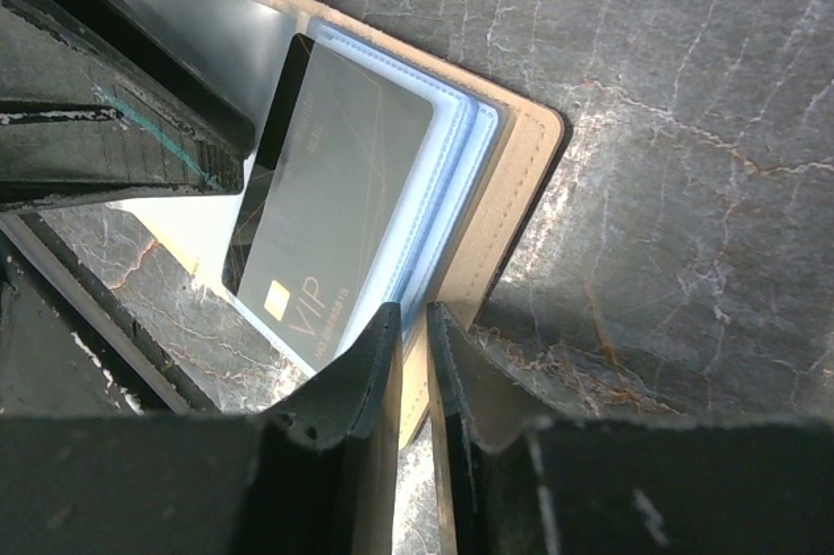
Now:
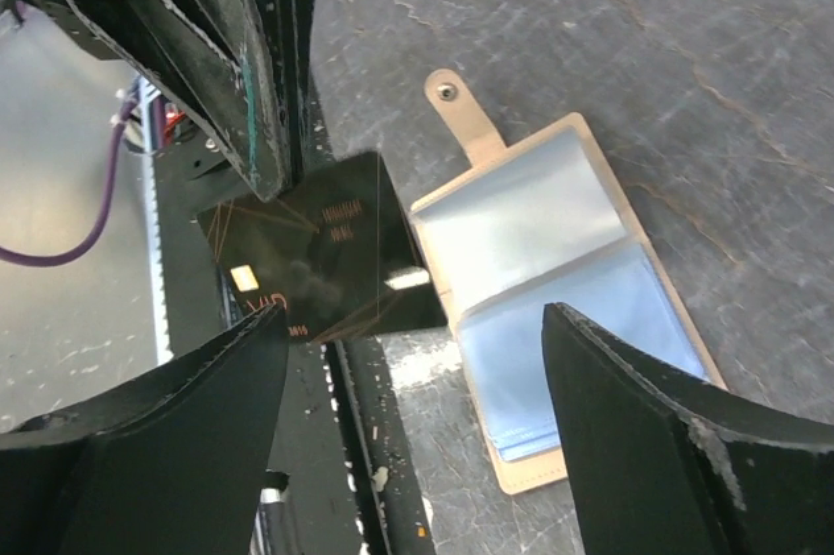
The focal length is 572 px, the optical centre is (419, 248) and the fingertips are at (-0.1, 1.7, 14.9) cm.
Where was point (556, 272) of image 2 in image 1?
[275, 128]
